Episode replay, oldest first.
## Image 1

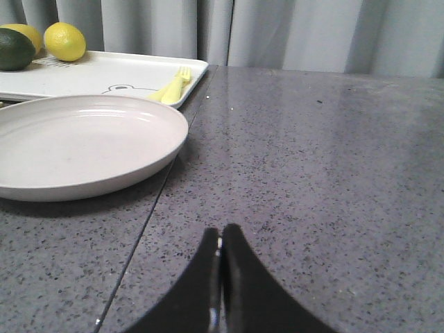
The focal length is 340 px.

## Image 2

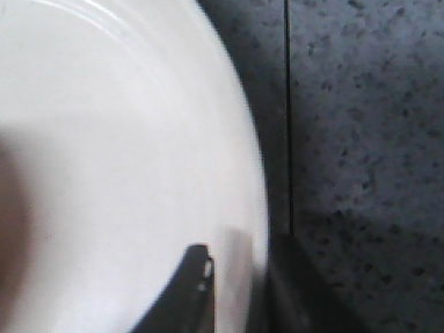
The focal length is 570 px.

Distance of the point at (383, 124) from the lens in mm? Roughly 137mm.
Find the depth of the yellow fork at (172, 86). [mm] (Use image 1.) The camera is 471mm from the yellow fork at (172, 86).
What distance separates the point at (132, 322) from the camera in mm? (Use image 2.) That's 134mm.
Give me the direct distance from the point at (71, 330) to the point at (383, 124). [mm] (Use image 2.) They're about 88mm apart.
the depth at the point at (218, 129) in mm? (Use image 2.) That's 130mm.
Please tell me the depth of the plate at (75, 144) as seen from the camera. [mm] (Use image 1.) 331mm, roughly.
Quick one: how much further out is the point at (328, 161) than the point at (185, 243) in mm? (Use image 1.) That's about 107mm.
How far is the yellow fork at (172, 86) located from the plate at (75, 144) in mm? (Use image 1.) 180mm
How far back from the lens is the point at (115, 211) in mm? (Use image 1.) I'd say 241mm.
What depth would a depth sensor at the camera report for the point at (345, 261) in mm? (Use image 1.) It's 206mm away.
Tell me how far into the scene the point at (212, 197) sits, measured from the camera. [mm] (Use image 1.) Somewhere near 260mm.
